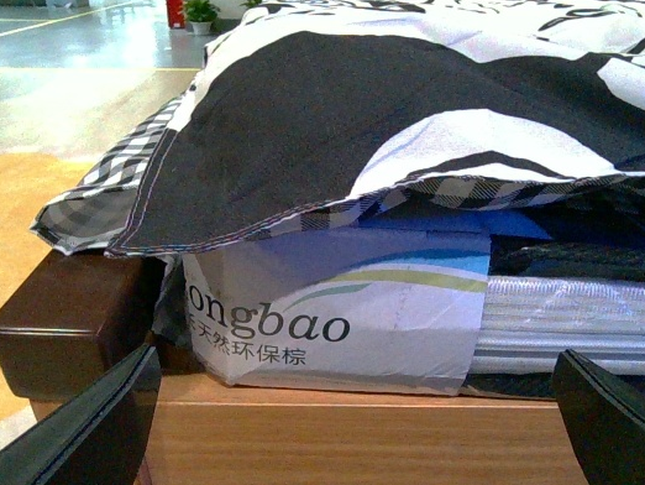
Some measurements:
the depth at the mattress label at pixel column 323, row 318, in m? 0.189 meters
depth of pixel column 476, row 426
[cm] 21.2 centimeters
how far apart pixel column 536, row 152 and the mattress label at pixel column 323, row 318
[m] 0.097 meters
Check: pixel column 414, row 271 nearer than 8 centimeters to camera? No
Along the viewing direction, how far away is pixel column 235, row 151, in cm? 19.5 centimeters
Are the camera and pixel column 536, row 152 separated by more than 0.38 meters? No
